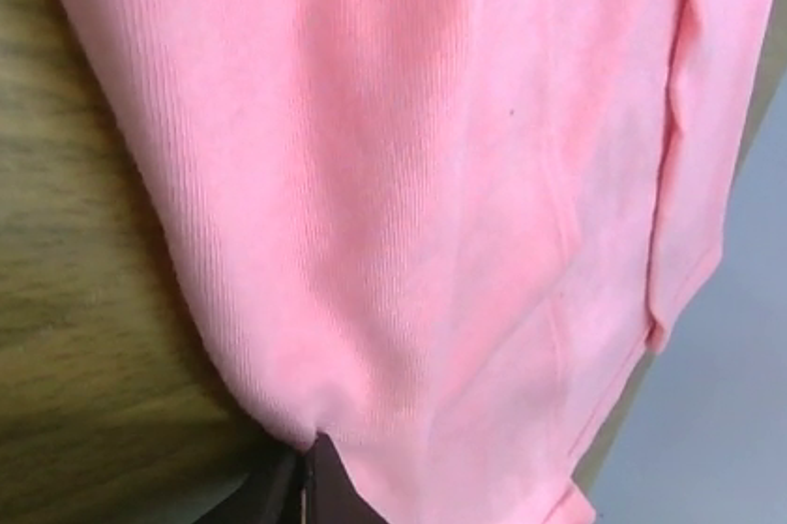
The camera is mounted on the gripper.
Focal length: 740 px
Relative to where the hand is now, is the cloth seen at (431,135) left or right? right
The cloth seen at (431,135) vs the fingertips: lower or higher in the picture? higher
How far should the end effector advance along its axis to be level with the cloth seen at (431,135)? 1 inch
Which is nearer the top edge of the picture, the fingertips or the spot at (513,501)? the fingertips
